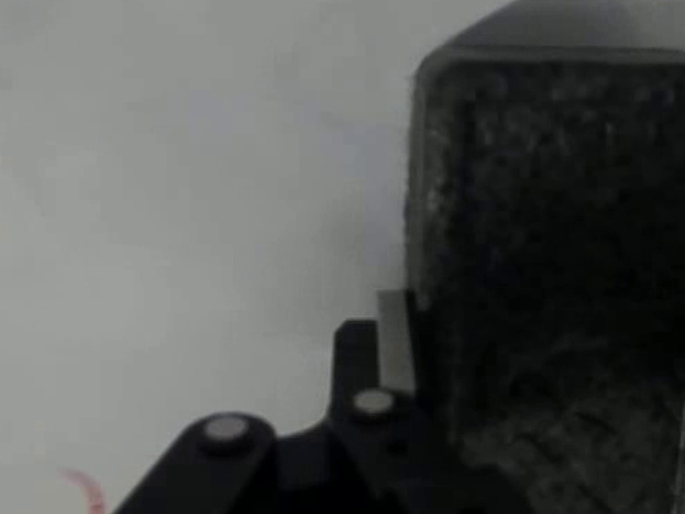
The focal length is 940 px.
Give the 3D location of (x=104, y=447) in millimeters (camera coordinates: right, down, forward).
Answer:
(-42, 33, 168)

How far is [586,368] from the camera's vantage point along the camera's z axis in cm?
14.5

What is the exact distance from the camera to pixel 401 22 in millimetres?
157

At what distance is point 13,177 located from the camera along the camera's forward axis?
0.15 metres

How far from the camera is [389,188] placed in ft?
0.54

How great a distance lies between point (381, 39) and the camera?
0.16m

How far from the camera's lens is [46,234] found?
0.16 m

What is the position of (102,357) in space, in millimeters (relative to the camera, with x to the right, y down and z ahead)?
(-41, 17, 164)

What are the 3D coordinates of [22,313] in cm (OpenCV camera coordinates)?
(-5.3, 0.9, 16.0)

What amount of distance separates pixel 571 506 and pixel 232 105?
8.6cm

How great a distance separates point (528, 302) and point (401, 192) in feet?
0.12

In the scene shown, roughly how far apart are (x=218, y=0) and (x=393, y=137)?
0.122ft

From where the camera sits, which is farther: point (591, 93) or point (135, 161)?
point (135, 161)

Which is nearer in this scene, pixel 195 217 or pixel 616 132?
pixel 616 132

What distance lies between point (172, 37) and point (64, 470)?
7.7cm

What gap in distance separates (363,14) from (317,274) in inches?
1.81

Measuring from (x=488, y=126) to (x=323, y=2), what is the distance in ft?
0.13

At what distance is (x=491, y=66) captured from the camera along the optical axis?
13.2 centimetres

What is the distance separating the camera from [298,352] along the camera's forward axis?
172mm

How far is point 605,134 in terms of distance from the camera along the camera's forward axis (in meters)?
0.13
